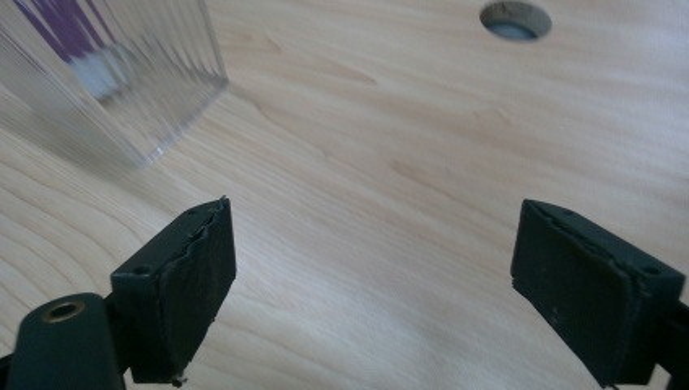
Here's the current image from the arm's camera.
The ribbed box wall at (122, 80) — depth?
159 millimeters

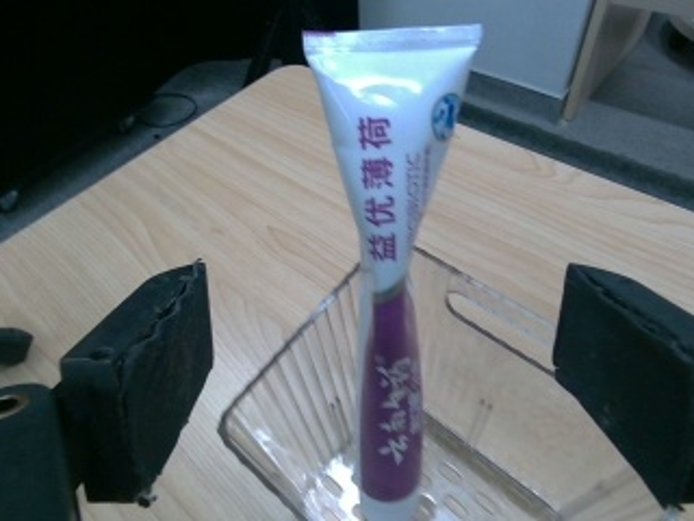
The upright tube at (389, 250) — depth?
129 millimeters

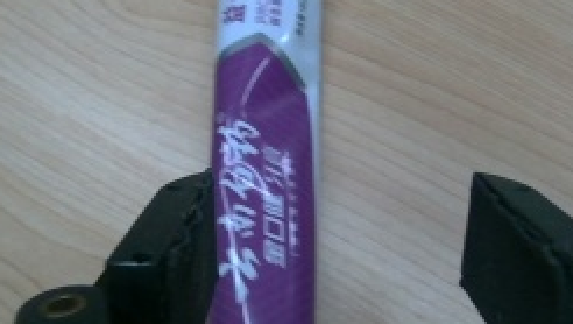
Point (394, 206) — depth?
168 millimeters

